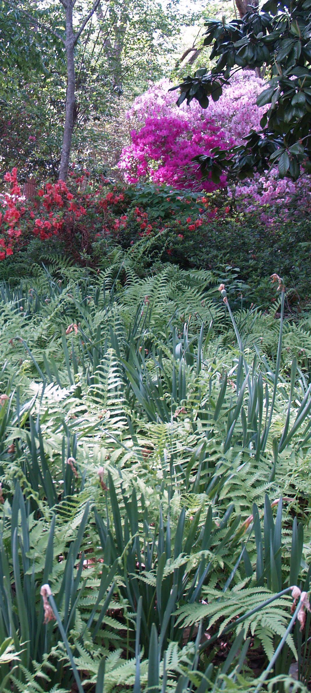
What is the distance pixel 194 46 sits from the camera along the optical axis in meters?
13.7

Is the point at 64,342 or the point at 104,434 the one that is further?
the point at 64,342

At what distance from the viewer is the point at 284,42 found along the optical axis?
289 centimetres

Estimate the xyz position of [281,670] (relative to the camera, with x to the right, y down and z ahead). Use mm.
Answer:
(271, 697, 1040)

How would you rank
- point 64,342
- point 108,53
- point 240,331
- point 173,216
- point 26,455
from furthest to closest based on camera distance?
point 108,53 → point 173,216 → point 240,331 → point 64,342 → point 26,455

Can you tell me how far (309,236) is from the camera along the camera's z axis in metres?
4.76

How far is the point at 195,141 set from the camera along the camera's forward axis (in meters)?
7.96

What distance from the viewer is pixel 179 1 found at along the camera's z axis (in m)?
13.5

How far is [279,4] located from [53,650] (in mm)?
3773

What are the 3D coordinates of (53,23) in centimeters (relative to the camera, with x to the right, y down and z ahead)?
(-171, -541, 812)

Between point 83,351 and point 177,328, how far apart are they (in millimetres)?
850

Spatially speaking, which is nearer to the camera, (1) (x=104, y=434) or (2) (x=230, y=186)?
(1) (x=104, y=434)

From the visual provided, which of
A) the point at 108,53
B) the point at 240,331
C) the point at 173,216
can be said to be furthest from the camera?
the point at 108,53

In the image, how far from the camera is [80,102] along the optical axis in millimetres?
11078

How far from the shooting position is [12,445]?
148cm

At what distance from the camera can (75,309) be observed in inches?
136

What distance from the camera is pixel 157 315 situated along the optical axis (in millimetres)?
3252

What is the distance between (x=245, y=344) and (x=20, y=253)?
2.75 meters

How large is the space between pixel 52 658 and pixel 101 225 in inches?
162

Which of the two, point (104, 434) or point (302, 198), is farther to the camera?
point (302, 198)

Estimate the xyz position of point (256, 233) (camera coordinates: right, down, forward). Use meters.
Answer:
(1.02, -1.14, 4.89)

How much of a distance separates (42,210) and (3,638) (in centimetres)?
446

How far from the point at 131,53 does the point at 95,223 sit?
11.0 metres
